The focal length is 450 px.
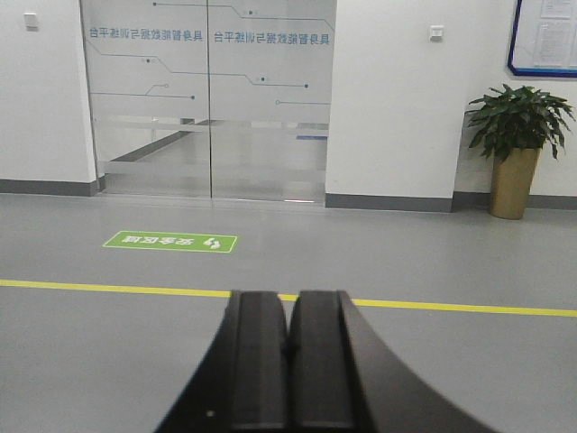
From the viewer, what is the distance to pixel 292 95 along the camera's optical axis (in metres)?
3.296

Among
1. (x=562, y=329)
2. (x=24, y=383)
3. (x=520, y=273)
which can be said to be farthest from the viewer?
(x=520, y=273)

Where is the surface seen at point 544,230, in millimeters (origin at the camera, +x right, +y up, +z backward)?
(1725, -175, -3035)

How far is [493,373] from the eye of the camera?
1585 millimetres

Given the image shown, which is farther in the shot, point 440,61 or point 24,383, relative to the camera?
point 440,61

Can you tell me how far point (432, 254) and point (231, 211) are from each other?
142.7 cm

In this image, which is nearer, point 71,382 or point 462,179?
point 71,382

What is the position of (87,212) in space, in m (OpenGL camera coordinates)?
(-1.417, -0.057, -3.166)

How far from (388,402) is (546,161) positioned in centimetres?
388.4

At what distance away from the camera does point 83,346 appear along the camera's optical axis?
1.655 metres

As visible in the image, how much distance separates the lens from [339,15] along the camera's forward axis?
10.112 ft

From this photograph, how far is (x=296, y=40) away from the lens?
3195 mm

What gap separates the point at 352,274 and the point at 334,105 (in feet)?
4.709

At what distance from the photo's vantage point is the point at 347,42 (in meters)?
3.127

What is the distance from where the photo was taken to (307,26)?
3166 mm

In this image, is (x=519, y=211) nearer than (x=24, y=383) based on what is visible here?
No

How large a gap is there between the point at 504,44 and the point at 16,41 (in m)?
3.523

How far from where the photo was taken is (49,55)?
326.8 centimetres

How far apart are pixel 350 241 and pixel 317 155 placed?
35.63 inches

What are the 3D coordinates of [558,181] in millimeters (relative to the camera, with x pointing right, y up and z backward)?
(2075, 175, -3455)

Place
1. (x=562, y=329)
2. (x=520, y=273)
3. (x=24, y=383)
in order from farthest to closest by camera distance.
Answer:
(x=520, y=273)
(x=562, y=329)
(x=24, y=383)

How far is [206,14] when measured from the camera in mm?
3191

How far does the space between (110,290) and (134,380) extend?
0.691 meters
